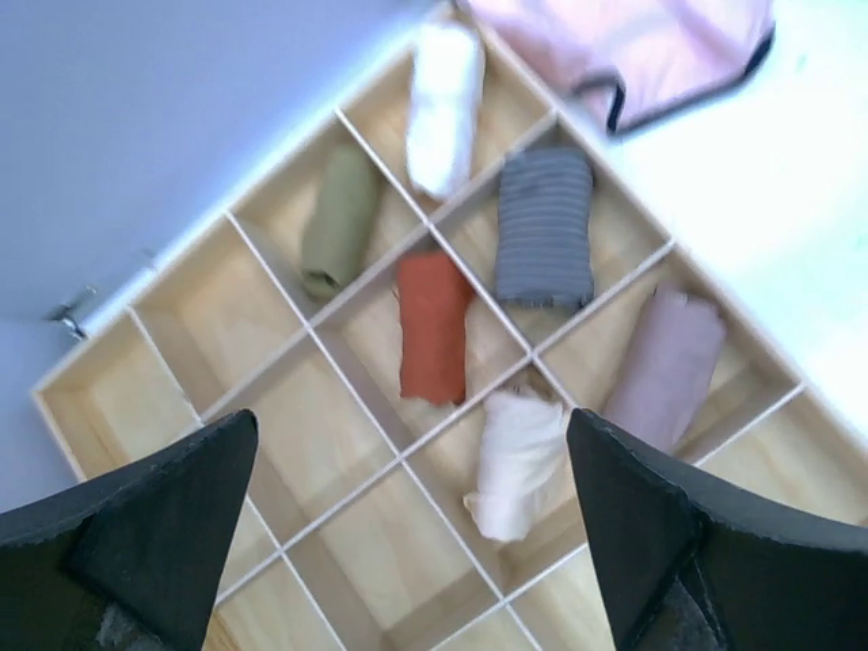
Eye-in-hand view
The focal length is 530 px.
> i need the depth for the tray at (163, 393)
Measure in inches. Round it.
17 in.
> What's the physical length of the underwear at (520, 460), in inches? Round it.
4 in.
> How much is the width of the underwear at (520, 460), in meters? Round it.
0.05 m.
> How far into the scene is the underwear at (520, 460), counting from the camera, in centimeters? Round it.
32 cm.
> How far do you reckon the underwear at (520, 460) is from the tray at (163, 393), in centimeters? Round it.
31 cm.
